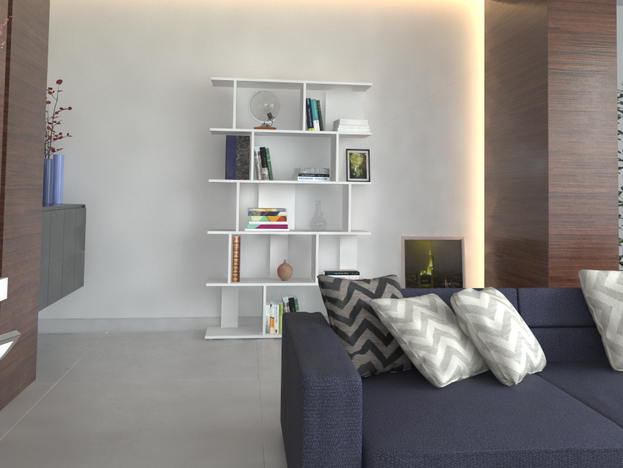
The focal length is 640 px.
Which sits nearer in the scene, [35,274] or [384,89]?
[35,274]

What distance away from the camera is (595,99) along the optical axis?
3803 mm

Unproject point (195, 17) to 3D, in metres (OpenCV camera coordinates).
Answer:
(-0.87, -1.61, 4.65)

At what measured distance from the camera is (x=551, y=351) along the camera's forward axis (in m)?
2.81

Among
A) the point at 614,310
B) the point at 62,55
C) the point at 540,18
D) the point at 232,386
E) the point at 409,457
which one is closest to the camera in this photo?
the point at 409,457

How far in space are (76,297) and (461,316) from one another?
10.4 feet

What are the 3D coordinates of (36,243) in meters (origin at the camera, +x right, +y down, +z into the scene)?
(-1.45, 0.04, 3.45)

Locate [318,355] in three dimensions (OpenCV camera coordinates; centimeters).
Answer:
(2, 38, 205)

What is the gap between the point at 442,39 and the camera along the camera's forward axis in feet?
15.9

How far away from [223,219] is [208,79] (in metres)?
1.05

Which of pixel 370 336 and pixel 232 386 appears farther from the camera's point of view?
pixel 232 386

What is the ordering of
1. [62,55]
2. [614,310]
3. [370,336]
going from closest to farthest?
[370,336] → [614,310] → [62,55]

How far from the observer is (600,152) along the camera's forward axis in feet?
12.6

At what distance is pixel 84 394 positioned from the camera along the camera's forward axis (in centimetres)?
332

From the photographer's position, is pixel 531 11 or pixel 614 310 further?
pixel 531 11

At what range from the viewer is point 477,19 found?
4.87 metres

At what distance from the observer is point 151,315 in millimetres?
4764

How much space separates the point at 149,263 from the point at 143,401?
1670 millimetres

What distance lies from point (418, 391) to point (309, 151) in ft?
9.19

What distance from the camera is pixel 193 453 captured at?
260 centimetres

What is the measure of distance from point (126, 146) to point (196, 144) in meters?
0.50

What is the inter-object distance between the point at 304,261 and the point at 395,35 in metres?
1.88

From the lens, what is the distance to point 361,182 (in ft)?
14.9
